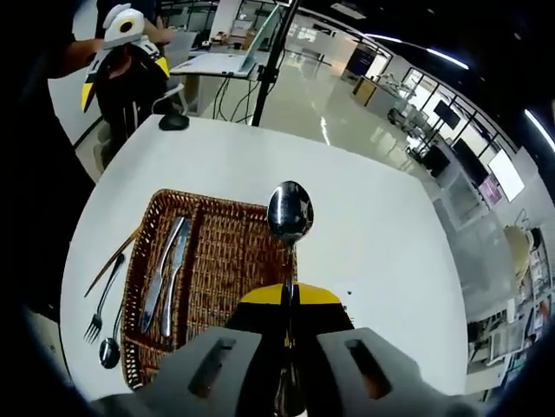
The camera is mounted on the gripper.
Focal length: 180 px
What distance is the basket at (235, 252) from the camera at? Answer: Depth: 29.2 centimeters.
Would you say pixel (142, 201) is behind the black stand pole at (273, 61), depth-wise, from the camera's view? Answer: No.
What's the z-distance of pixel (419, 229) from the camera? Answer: It's 50.5 centimeters away.
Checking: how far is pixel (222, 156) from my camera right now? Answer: The depth is 42.2 centimeters.
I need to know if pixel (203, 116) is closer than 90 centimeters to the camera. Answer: No.
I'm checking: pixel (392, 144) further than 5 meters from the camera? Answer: No.
